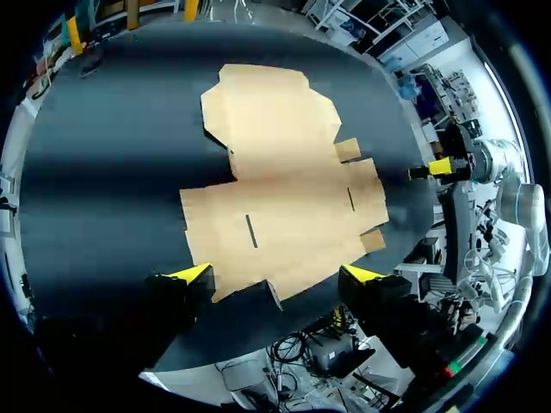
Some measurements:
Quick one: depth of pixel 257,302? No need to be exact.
22 cm
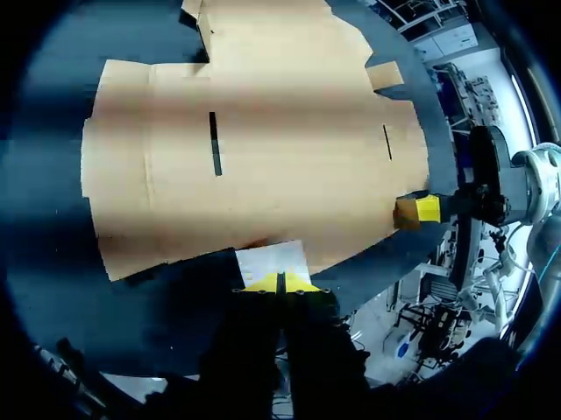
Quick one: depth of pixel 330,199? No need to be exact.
14 cm
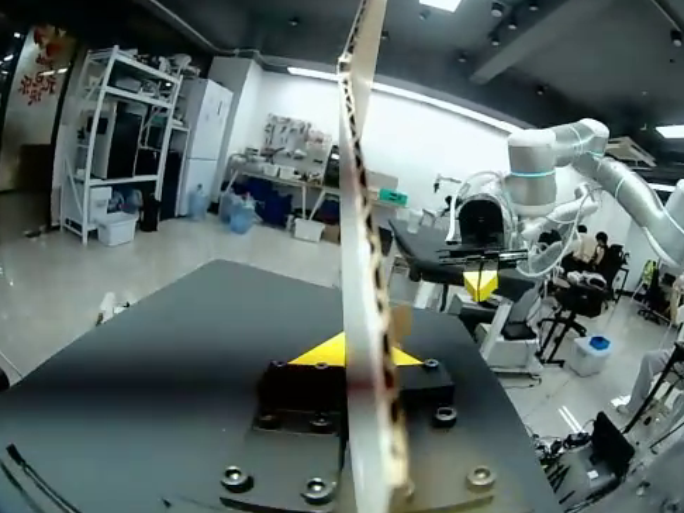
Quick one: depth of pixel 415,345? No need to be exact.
56 cm
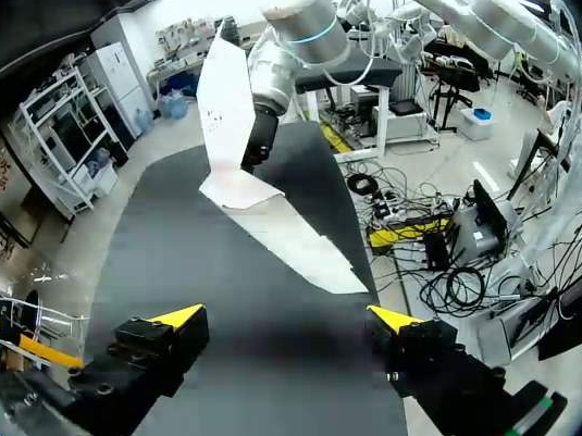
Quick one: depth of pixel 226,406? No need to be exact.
25 cm
